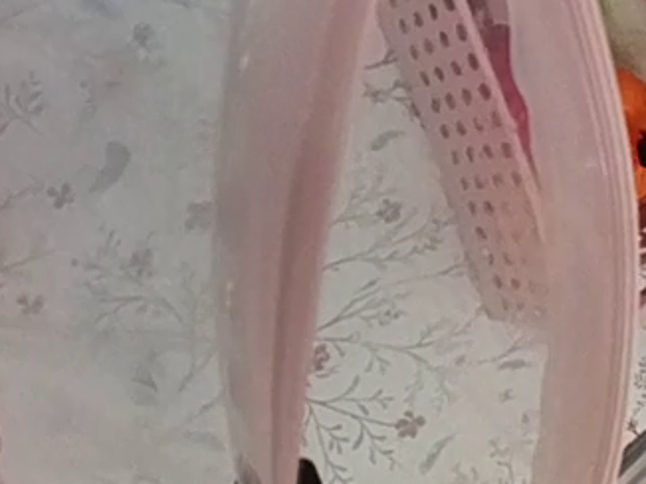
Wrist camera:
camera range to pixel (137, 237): 0.31 meters
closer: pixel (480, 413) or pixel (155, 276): Pixel (155, 276)
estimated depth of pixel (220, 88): 0.32 meters
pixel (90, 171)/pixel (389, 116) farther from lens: Pixel (389, 116)
